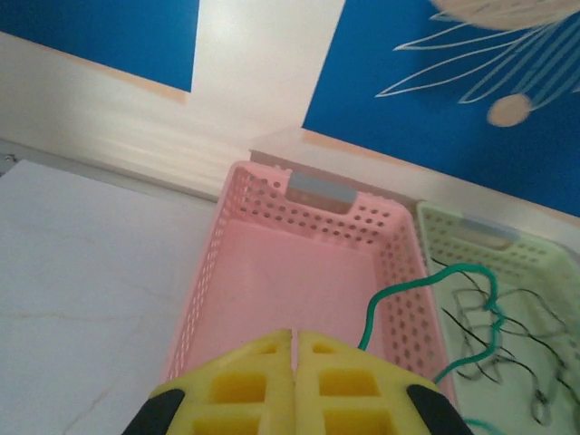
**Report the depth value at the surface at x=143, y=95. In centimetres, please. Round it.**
~38 centimetres

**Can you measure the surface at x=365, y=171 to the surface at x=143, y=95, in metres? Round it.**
~0.26 metres

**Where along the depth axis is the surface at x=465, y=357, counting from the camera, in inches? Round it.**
~15 inches

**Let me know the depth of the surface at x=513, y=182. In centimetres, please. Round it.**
~40 centimetres

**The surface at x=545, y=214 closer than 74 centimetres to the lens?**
Yes

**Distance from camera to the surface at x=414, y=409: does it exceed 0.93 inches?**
Yes

